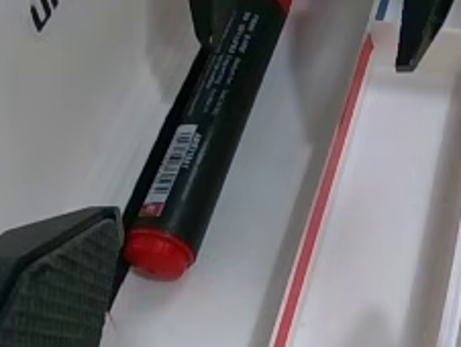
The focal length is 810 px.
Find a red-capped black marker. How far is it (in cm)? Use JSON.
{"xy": [170, 225], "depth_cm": 19.3}
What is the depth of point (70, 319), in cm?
8.4
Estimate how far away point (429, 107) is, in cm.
22.3
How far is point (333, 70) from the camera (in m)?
0.234
